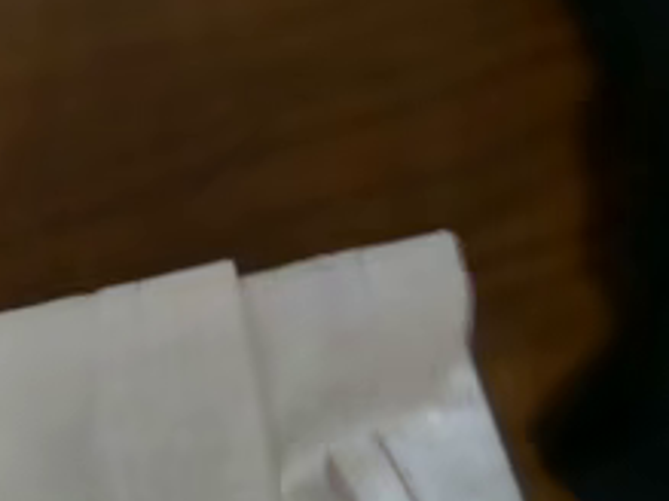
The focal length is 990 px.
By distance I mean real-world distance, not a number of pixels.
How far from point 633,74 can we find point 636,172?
0.015 metres

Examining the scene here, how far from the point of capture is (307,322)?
0.156 metres

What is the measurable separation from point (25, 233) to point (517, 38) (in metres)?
0.083

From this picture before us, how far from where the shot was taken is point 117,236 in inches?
5.96

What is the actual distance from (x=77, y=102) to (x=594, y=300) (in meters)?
0.085

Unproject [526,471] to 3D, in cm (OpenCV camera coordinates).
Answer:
(2.8, 3.3, 16.1)

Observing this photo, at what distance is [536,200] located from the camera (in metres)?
0.166

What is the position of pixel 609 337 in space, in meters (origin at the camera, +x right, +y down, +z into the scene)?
(0.040, 0.013, 0.166)

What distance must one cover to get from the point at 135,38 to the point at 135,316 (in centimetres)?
4.4

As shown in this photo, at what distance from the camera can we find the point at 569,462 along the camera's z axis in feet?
0.531

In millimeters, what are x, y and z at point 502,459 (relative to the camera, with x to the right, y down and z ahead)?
(24, 31, 160)

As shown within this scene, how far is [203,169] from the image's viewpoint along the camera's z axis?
155 millimetres

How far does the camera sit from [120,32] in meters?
0.155

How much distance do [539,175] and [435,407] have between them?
0.130 feet

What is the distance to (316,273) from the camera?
15.7 cm

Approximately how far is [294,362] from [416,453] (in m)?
0.023

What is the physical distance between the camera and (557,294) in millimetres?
165

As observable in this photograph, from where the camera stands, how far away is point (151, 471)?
14.7 cm
